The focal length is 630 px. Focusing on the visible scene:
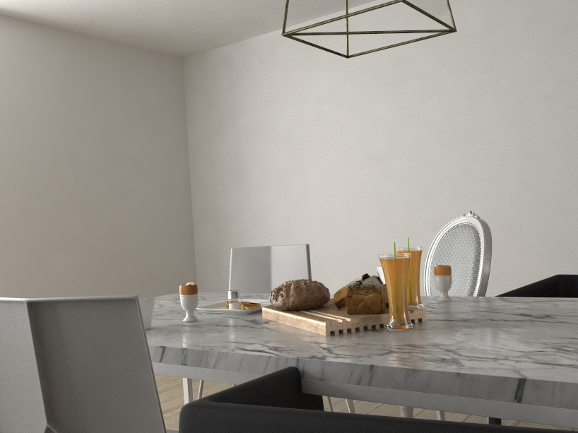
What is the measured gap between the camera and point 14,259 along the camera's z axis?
413 cm

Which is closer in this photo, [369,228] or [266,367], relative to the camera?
[266,367]

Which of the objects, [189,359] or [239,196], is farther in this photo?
[239,196]

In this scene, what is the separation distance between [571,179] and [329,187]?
1.67 m

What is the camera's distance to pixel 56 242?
173 inches

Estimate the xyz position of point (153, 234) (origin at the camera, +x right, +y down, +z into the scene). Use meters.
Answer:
(-1.12, 0.15, 5.15)

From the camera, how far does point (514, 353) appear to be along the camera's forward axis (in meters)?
1.08

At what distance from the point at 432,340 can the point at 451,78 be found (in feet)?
10.6

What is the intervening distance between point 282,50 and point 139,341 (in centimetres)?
429

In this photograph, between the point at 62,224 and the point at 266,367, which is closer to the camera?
the point at 266,367

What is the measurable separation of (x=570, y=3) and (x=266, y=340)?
3.30 metres

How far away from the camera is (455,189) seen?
416 centimetres

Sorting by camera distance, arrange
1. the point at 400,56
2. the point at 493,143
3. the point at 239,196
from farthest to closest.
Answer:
the point at 239,196 → the point at 400,56 → the point at 493,143

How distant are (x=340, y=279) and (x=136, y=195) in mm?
1776

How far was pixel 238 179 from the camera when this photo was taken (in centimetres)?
522

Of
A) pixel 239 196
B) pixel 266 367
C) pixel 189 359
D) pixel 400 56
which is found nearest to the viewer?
pixel 266 367

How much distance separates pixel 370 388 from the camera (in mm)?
1063

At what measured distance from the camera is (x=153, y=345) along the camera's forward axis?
1.37 m

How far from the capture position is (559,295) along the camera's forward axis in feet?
7.17

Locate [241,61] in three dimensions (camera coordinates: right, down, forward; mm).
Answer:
(-396, -1290, 5171)

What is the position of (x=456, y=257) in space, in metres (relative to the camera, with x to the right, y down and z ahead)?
(0.59, 0.15, 2.24)

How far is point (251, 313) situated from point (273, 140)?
336 cm

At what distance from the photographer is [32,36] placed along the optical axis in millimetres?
4334
